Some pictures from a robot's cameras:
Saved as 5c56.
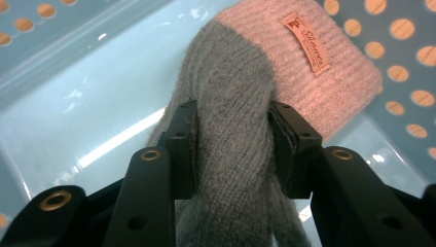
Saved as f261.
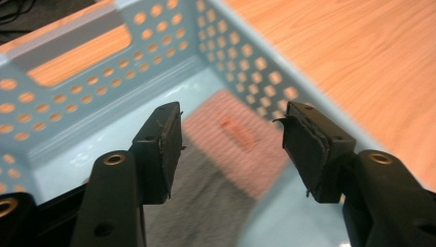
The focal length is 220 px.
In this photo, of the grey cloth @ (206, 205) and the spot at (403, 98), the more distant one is the spot at (403, 98).
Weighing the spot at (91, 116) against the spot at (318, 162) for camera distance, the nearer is the spot at (318, 162).
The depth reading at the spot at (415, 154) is 20cm.
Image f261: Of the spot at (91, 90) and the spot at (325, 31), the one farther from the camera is the spot at (325, 31).
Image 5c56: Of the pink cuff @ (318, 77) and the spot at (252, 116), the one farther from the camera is the pink cuff @ (318, 77).
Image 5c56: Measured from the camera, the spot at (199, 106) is 10cm away.
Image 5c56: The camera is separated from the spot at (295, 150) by 8cm.
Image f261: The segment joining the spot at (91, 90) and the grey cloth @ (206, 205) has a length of 14cm.
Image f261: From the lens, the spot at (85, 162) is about 20cm away.
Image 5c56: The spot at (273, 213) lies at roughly 8cm from the camera.
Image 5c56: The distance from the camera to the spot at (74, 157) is 14cm.
